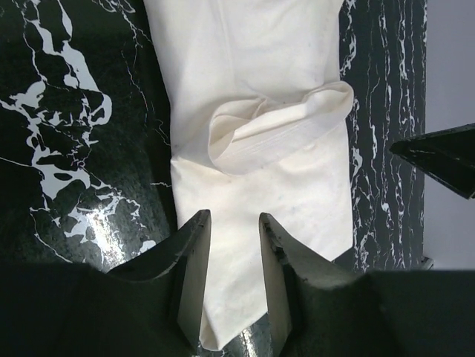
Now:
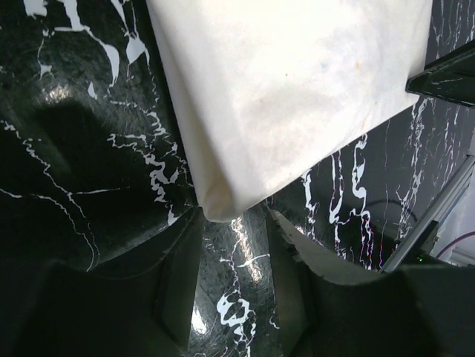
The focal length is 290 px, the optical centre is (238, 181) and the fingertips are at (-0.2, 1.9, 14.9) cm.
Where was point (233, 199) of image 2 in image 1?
[216, 340]
